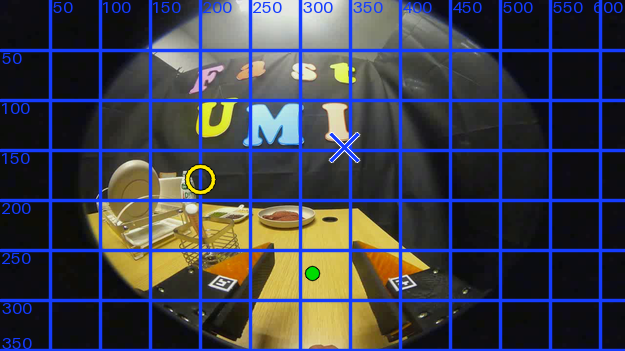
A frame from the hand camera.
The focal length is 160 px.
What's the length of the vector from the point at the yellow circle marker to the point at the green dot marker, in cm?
92.2 cm
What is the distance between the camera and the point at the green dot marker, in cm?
21.7 cm
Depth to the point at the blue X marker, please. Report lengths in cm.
88.7 cm
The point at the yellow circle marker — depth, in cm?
78.2 cm
